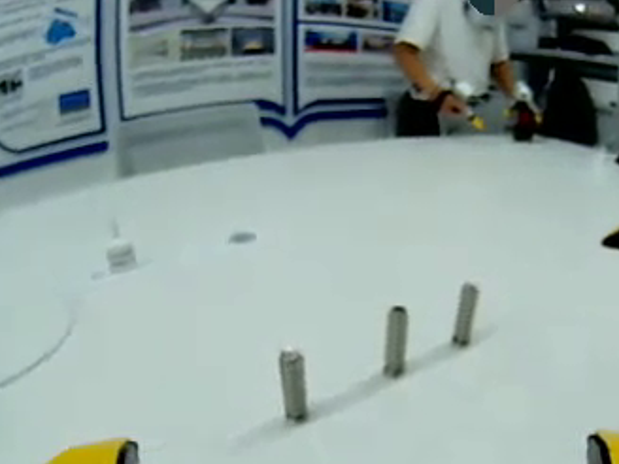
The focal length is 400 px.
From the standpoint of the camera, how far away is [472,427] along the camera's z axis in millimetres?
230

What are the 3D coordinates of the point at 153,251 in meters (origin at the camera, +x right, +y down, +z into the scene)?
(-0.218, 0.025, 0.530)

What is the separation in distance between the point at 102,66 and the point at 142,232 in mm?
1668

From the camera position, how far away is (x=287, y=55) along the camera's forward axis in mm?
2235

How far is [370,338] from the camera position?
335 mm

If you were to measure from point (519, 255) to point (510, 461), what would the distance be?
0.331 metres

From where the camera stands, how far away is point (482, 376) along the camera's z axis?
10.90 inches

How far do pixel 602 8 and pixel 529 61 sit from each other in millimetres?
1594

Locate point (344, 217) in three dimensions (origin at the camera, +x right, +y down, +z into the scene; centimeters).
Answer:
(5.4, -2.2, 62.3)

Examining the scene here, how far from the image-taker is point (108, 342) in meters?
0.339

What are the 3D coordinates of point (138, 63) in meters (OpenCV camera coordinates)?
(-0.919, -0.892, 1.852)

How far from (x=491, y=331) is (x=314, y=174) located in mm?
627

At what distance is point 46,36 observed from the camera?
154.7 centimetres

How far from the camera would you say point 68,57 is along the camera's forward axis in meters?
1.654

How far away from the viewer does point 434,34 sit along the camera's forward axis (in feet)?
4.588

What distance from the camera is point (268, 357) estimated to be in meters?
0.318

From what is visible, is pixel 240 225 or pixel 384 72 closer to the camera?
pixel 240 225

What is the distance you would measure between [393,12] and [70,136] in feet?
7.098

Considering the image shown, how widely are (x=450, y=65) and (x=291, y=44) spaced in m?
1.126

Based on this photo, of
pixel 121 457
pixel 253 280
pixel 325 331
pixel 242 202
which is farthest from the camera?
pixel 242 202

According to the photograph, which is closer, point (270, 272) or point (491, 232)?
point (270, 272)

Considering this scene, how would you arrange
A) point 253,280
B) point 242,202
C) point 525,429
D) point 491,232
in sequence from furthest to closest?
point 242,202 → point 491,232 → point 253,280 → point 525,429

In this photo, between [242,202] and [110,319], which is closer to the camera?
[110,319]
